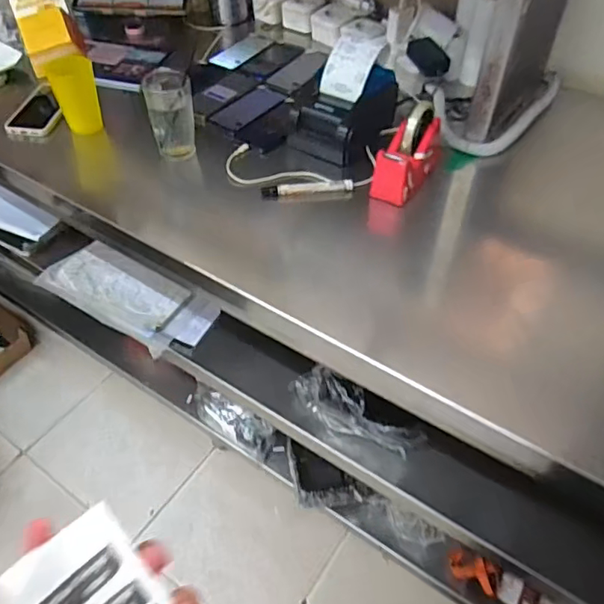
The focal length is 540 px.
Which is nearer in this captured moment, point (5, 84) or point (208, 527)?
point (5, 84)

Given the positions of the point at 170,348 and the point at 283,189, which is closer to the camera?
the point at 283,189

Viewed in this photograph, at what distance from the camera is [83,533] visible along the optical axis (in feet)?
0.875

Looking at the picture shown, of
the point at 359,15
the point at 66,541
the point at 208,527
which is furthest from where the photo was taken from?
the point at 208,527

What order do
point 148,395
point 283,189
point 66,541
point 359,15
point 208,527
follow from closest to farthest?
point 66,541 < point 283,189 < point 359,15 < point 208,527 < point 148,395

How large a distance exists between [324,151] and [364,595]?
92.6cm

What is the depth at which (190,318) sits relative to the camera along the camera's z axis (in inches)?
42.12

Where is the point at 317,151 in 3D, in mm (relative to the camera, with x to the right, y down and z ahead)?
(25, -251, 896)

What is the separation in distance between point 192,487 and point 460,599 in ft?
2.096

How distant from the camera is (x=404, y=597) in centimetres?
114.7

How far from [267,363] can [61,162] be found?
636mm

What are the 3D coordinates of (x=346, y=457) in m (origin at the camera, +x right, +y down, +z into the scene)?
(0.074, 0.261, 0.901)

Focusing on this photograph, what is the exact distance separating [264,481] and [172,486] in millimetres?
223

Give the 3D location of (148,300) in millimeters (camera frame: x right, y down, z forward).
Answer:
(-311, -2, 1092)

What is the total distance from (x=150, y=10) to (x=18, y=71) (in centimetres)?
30.1

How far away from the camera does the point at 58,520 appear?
4.192 ft

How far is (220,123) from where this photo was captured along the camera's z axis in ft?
3.180

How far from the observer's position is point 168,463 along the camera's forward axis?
1339mm

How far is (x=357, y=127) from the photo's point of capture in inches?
34.90

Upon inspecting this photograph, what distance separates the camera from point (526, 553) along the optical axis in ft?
2.896

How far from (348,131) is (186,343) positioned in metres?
0.492

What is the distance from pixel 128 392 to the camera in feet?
4.688

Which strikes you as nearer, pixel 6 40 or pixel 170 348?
pixel 170 348
